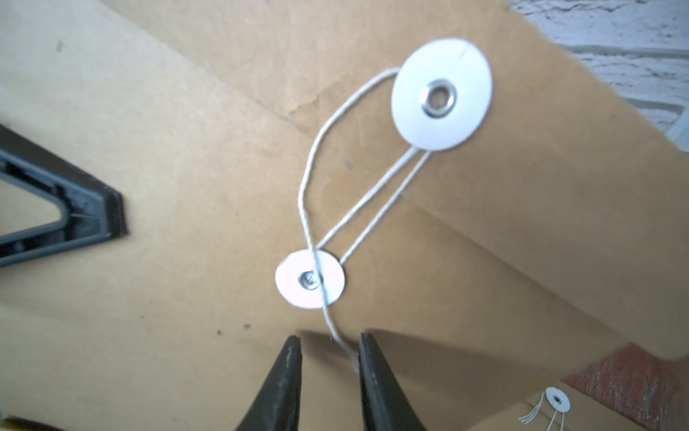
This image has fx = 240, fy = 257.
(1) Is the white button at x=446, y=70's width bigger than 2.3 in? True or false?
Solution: false
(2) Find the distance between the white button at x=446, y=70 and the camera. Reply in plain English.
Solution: The depth of the white button at x=446, y=70 is 2.5 in.
